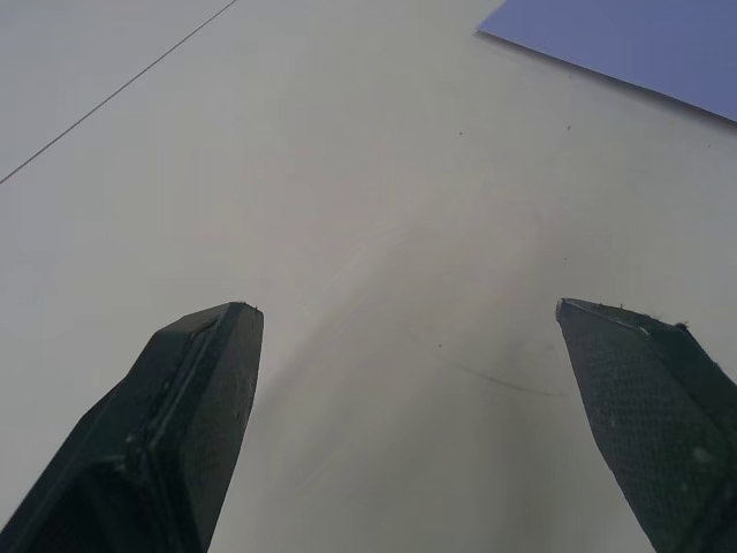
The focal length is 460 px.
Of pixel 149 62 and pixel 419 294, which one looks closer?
pixel 419 294

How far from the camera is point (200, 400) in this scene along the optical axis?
63 millimetres

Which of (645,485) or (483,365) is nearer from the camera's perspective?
(645,485)

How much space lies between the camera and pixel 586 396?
3.56 inches

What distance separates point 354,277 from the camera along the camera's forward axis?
0.158 m

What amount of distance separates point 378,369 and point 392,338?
0.011 m

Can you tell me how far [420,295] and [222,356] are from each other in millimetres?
88

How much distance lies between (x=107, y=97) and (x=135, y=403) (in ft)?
0.820

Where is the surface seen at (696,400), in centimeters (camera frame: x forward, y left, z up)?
(6.0, -4.4, -1.7)

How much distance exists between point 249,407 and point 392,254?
83 millimetres

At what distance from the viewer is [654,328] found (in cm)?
7.3

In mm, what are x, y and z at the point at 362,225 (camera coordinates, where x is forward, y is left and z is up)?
(169, 3, 19)

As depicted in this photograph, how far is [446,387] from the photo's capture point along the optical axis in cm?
13.4

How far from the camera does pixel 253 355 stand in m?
0.095

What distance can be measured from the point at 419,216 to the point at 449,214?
11 millimetres

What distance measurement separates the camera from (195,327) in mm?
74

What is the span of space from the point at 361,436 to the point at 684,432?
85 mm

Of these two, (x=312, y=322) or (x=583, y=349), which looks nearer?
(x=583, y=349)

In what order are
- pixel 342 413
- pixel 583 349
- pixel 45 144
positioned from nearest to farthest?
pixel 583 349 → pixel 342 413 → pixel 45 144

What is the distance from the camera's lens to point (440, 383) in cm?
13.5

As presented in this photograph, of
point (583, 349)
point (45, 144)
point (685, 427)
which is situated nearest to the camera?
point (685, 427)

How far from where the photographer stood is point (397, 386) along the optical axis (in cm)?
13.7

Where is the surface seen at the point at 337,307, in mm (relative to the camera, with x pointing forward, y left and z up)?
(154, 11, -11)
